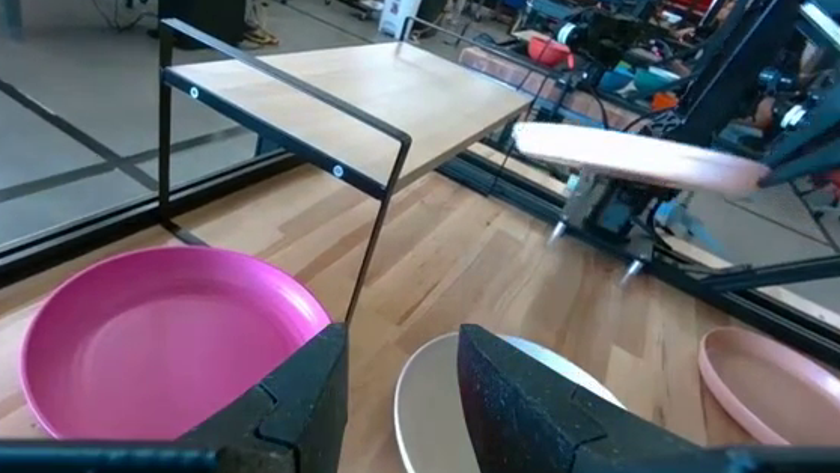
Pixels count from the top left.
Looking through the wrist camera, the vertical separation between the gripper's forward line and the off-white plate at (434, 445) is 0.178 meters down.
The distance separating the magenta plate at (163, 332) from the fingertips is 0.286 meters.
To line up with the off-white plate at (434, 445), the gripper must shift right.
In the pointing direction, the distance still to close between the jaws and the off-white plate at (434, 445) is 0.177 meters.
